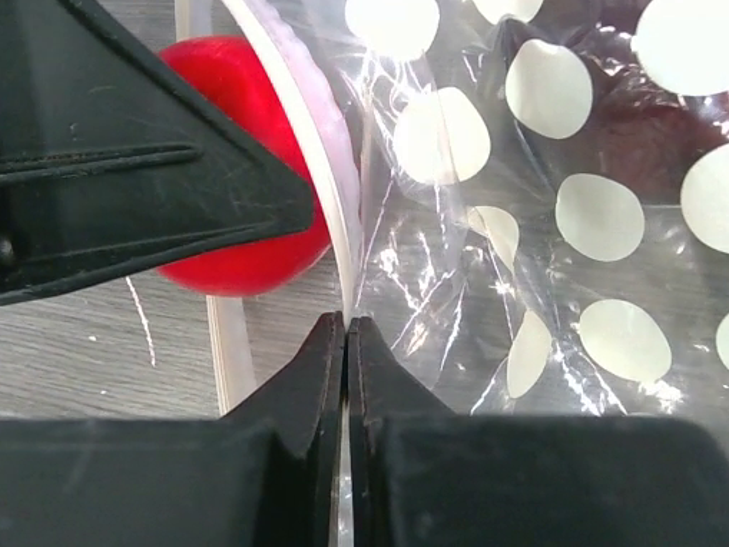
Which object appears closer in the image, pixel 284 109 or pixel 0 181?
pixel 0 181

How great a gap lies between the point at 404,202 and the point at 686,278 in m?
0.10

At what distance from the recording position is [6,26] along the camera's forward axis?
0.10 metres

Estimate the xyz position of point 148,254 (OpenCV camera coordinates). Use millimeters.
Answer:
(-48, -4, 125)

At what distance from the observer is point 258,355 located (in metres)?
0.22

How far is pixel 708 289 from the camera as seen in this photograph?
0.562 feet

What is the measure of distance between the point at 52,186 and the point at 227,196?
0.128 feet

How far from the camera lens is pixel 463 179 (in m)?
0.20

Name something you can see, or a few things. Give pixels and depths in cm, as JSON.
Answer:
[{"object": "strip", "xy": [320, 126], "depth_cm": 15.2}, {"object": "apple", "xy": [248, 255], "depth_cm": 16.1}]

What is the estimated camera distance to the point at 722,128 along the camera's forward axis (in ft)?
0.52

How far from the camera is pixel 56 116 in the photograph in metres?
0.11

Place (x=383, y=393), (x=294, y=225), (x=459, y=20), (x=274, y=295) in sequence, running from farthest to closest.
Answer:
(x=274, y=295)
(x=459, y=20)
(x=294, y=225)
(x=383, y=393)

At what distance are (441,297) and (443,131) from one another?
6.0 centimetres

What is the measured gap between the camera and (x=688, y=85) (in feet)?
0.52

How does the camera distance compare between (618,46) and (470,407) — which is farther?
(470,407)

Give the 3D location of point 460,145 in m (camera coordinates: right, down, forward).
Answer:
(0.034, -0.046, 0.201)

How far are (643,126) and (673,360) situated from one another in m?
0.07

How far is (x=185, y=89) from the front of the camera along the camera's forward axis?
0.402 feet
